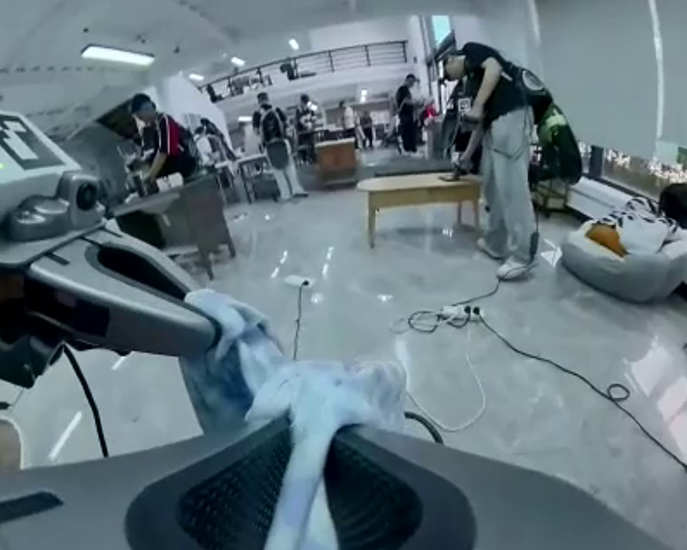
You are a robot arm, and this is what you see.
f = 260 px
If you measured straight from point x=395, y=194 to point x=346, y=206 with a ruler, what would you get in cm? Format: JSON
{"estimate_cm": 127}
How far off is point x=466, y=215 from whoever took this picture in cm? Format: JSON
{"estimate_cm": 237}
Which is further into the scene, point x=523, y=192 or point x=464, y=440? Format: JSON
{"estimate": "point x=523, y=192"}
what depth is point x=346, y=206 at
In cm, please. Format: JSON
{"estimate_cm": 310}
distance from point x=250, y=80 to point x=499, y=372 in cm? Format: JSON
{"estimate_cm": 585}
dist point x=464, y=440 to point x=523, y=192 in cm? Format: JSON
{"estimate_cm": 126}
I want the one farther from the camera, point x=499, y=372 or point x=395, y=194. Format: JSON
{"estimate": "point x=395, y=194"}
